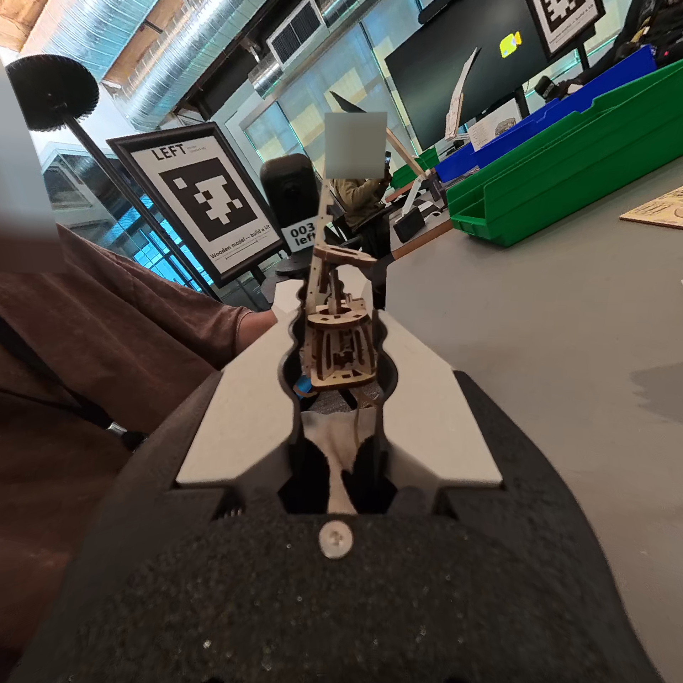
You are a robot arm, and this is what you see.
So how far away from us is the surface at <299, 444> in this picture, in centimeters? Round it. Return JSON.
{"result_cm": 8}
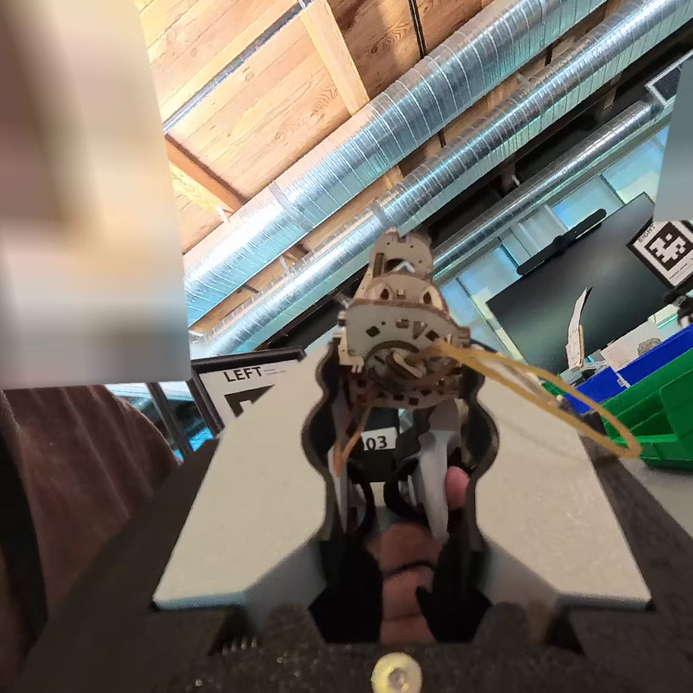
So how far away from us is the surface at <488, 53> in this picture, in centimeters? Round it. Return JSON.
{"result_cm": 287}
